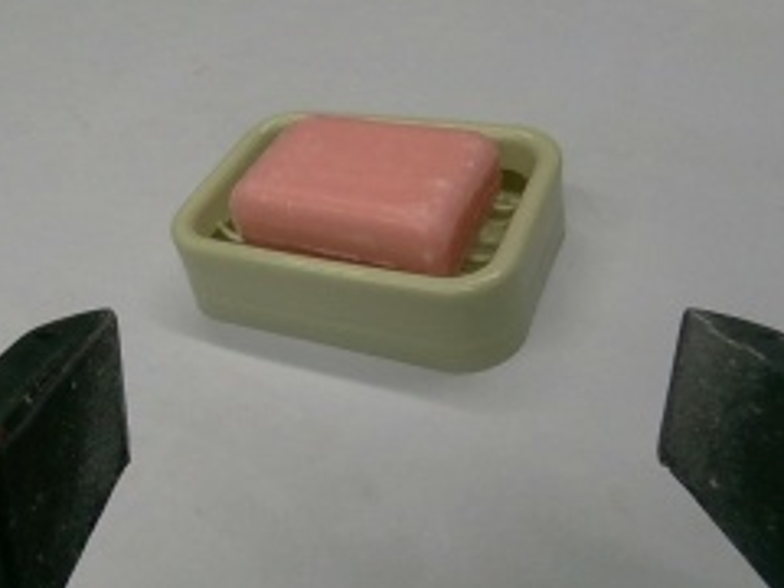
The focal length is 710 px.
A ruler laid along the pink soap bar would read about 0.078 m.
